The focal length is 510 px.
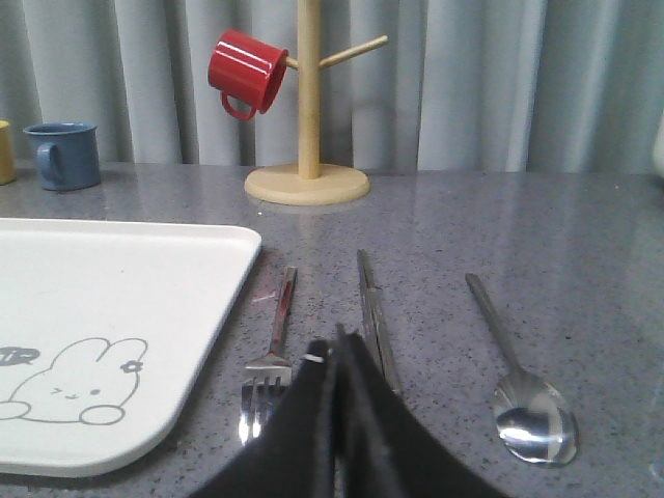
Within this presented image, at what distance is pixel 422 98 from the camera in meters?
0.661

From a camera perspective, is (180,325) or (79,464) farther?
(180,325)

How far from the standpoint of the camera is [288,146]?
0.686 meters

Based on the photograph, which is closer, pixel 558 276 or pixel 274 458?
pixel 274 458

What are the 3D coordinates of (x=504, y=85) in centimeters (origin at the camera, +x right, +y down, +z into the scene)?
(22.4, -19.3, 65.5)

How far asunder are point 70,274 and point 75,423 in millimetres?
175

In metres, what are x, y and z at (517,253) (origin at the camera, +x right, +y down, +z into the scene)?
(0.159, 0.014, 0.433)

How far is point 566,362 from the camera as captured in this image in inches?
11.32

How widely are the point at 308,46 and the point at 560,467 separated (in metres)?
0.462

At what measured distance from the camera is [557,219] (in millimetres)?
513

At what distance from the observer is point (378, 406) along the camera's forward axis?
0.083m

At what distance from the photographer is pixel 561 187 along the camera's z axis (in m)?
0.625

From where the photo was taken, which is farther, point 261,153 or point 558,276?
point 261,153

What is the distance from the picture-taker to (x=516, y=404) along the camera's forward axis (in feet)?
0.821

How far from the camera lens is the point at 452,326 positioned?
0.322 meters

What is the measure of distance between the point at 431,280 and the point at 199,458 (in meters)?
0.218

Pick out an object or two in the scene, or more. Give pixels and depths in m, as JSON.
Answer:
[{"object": "wooden stand", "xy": [307, 104], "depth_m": 0.576}]

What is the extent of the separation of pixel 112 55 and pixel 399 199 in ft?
1.395
